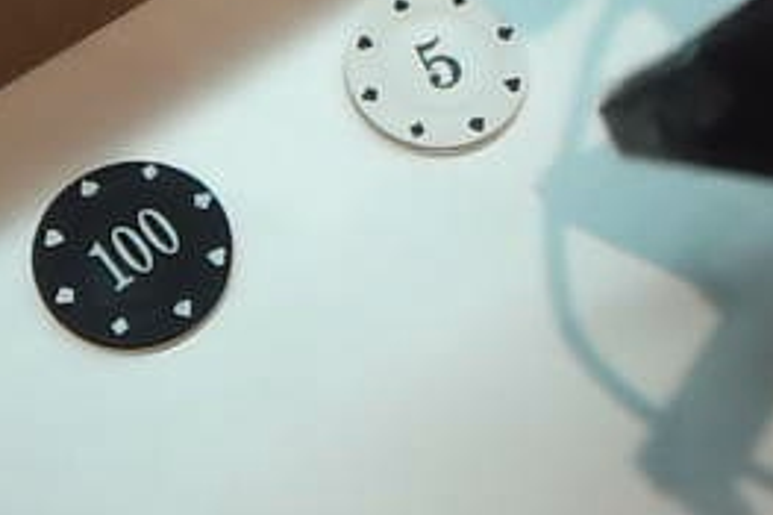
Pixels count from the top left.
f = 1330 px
(1) Would a hand coming straight in from the left edge of the frame pass the black chip at 136,254's horizontal position before reaching the white chip at 433,69's?
Solution: yes
(2) Looking from the camera, on which side of the black chip at 136,254 would you fail to find the white chip at 433,69, left or right?
Solution: left
